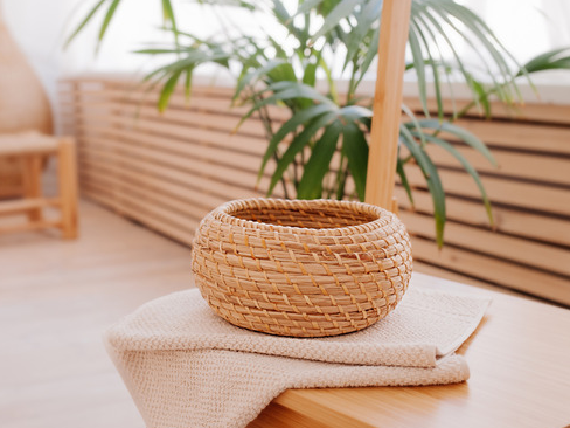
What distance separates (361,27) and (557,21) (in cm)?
63

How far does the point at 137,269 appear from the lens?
8.18 ft

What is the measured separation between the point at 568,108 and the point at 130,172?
213 cm

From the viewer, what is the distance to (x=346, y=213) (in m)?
0.85

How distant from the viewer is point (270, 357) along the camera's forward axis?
685mm

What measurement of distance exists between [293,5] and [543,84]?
83cm

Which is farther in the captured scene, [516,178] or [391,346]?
[516,178]

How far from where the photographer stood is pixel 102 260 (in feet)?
8.55

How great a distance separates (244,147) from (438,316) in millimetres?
1623

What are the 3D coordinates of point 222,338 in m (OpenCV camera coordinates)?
(-0.06, 0.11, 0.70)

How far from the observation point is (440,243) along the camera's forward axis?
4.05 feet

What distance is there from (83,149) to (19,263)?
1.30 meters

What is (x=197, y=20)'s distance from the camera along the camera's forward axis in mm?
2922

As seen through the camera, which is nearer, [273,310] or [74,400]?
[273,310]

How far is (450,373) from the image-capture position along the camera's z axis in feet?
2.16

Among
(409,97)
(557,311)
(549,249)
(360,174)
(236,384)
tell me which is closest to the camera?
(236,384)

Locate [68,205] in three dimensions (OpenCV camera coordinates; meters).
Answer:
(-0.81, -0.03, 2.87)

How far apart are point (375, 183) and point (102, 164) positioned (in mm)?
2724

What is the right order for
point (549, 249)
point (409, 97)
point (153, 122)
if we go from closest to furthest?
1. point (549, 249)
2. point (409, 97)
3. point (153, 122)

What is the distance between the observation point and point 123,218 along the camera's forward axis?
333cm

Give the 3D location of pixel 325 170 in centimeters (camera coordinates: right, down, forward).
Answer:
(6, -6, 115)

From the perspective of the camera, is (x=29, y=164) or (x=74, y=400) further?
(x=29, y=164)

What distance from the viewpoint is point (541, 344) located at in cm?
76
